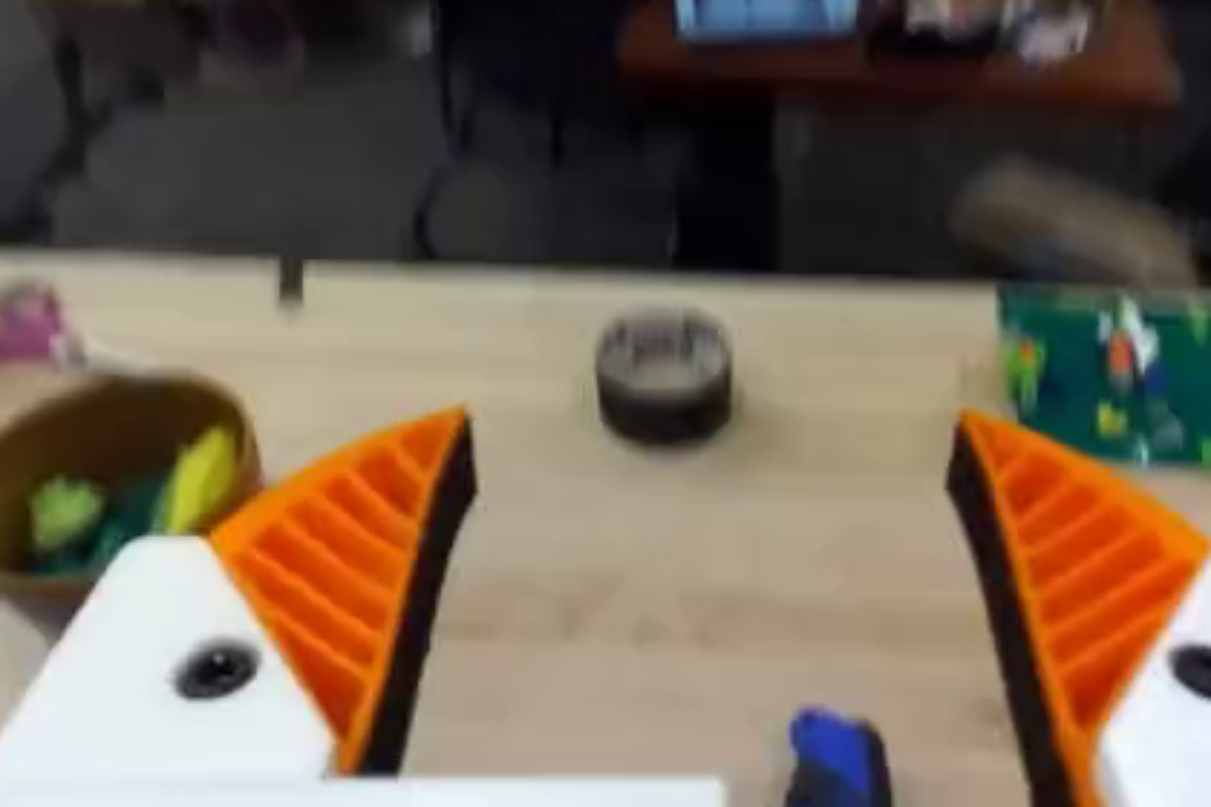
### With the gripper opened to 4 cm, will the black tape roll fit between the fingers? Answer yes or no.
no

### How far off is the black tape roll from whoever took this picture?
65.7 cm

